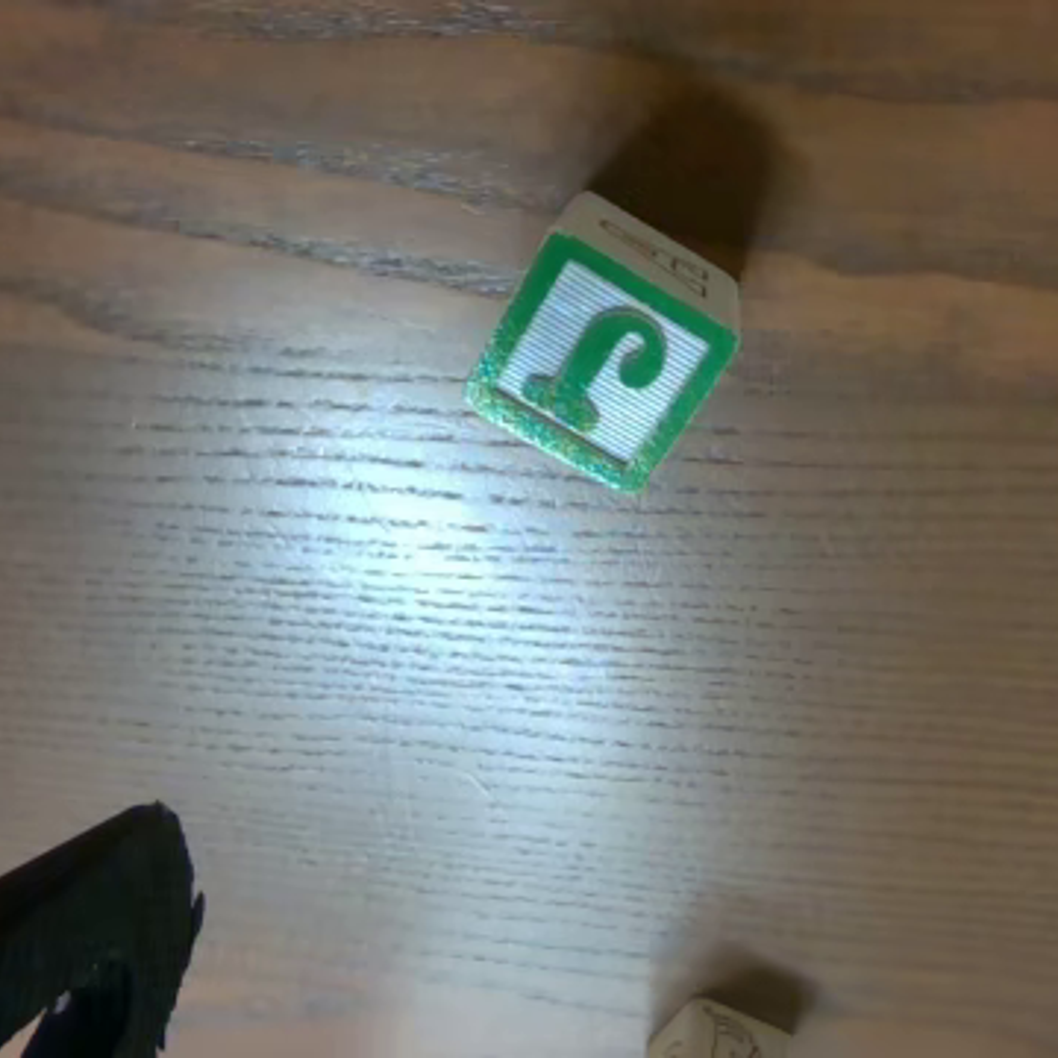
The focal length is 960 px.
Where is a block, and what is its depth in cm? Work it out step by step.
Position in the image: (612, 342)
Edges: (518, 294), (703, 396)
Size in pixels = √((703 − 518)² + (396 − 294)²) = 211 px
Real size ≈ 2.9 cm
Distance from the camera = focal length × real size / size in pixels = 960 × 2.9 / 211 = 13.2 cm
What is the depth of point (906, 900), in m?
0.220
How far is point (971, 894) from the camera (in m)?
0.218
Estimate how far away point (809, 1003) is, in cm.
24.1
